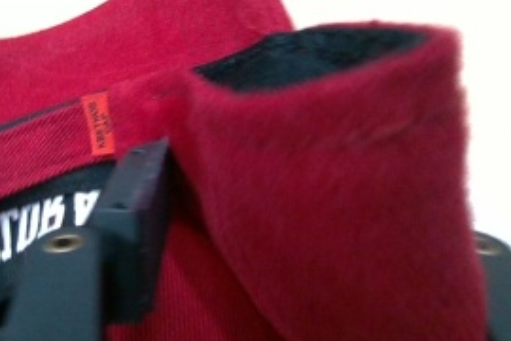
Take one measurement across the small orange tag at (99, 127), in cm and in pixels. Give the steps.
True size ≈ 2.1 cm
Edge pixels: (93, 93), (105, 154)
Apparent size = sqrt((105 - 93)^2 + (154 - 93)^2) = 62 px
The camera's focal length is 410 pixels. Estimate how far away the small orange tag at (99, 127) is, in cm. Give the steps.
Distance = focal length * true size / apparent size = 410 * 2.1 / 62 = 13.9 cm
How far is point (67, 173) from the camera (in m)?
0.131
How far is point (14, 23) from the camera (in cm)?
22.0
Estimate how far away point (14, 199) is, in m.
0.129
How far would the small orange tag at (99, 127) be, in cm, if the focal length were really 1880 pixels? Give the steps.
Distance = focal length * true size / apparent size = 1880 * 2.1 / 62 = 63.7 cm
